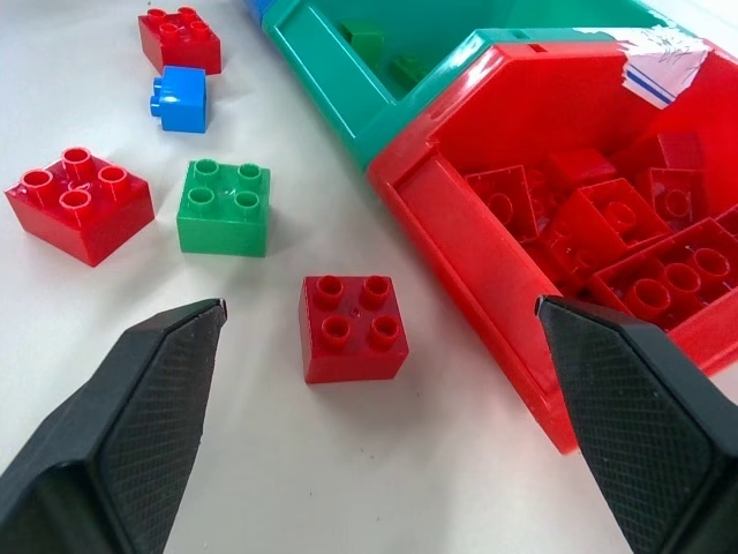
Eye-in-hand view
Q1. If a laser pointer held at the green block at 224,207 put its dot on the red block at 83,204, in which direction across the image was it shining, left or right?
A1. left

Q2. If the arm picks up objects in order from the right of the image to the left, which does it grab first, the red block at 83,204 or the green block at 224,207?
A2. the green block

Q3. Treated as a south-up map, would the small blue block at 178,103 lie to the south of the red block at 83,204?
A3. yes

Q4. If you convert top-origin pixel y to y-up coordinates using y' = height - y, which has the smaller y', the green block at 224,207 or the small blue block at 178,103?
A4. the green block

